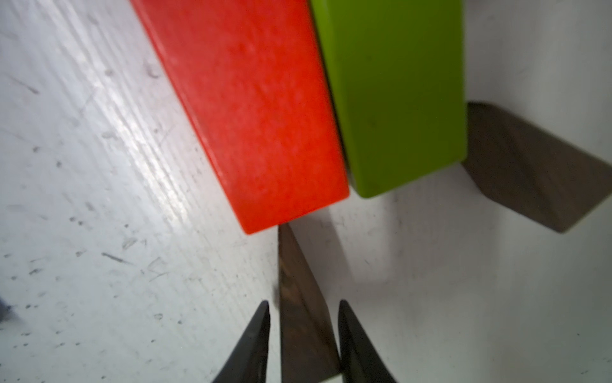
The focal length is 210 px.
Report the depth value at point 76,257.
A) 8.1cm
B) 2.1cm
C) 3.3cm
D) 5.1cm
A)
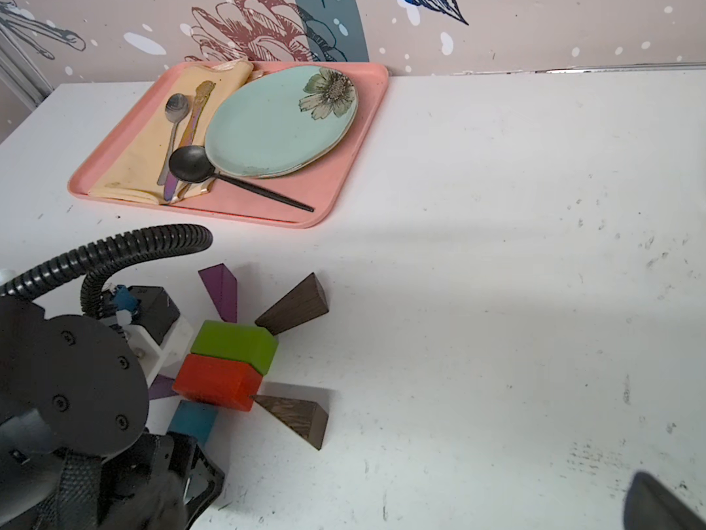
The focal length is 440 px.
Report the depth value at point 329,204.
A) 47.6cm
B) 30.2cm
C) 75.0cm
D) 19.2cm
A)
